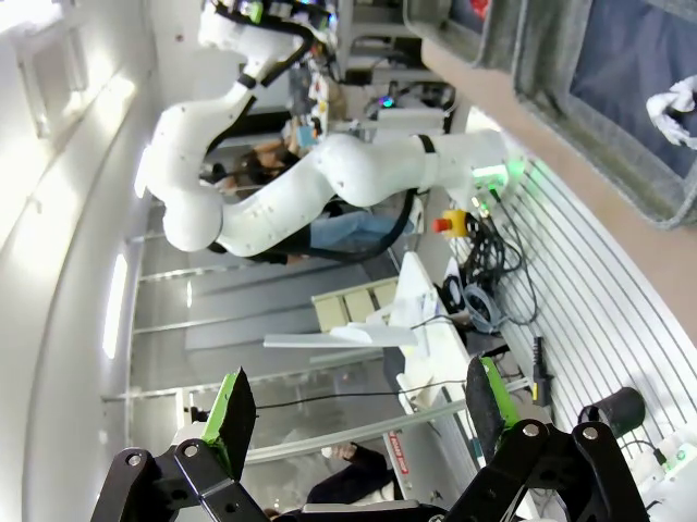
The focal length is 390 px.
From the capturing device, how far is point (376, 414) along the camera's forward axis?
2.907 metres

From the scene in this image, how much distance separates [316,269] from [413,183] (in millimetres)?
3171

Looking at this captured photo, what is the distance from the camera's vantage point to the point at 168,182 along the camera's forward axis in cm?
68.0

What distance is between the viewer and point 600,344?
0.609m

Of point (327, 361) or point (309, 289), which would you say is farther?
point (309, 289)

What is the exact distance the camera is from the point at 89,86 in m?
2.502

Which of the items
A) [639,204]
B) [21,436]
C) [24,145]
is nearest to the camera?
[639,204]

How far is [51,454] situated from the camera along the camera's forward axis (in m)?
1.503

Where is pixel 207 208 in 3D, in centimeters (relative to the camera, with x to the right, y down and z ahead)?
(-25.3, -12.3, 69.9)

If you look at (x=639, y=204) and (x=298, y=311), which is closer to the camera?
(x=639, y=204)

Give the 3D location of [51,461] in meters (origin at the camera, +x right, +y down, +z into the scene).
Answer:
(-1.497, 0.953, 1.476)

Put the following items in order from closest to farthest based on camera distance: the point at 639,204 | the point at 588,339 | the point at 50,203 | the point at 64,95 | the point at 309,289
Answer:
the point at 639,204 < the point at 588,339 < the point at 50,203 < the point at 64,95 < the point at 309,289

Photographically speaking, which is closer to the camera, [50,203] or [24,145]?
[24,145]

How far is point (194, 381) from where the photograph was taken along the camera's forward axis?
289.6 cm

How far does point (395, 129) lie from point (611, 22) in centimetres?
225.3

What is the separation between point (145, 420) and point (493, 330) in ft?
8.546

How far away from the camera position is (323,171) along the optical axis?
0.743m

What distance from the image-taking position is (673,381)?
446 millimetres

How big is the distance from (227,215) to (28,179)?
1.849 meters

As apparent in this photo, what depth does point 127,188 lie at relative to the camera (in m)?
3.408

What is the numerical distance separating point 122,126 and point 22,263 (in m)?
2.245

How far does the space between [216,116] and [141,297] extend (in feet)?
10.095

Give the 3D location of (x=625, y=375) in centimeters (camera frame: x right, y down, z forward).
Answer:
(48.1, 17.3, 55.1)
